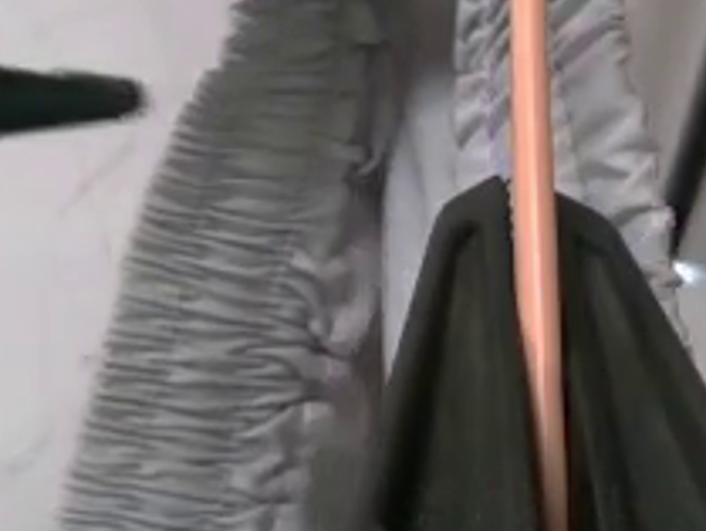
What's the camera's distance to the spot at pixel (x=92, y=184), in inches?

72.4in from the camera.

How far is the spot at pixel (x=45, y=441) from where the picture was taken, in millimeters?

I'd say 1467mm.

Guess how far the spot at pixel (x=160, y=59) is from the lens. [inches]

Around 82.6in.

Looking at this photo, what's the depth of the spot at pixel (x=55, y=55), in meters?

The camera is 2.079m from the spot at pixel (x=55, y=55).

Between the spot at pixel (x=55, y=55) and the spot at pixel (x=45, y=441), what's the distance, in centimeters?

About 88.7cm apart.

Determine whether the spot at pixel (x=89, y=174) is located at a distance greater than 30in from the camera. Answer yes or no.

yes

